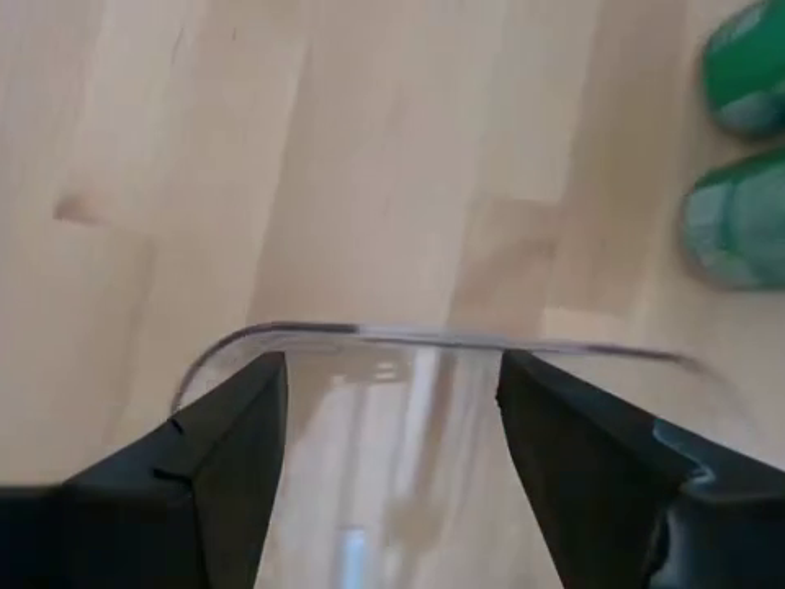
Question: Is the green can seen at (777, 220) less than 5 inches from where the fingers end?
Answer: no

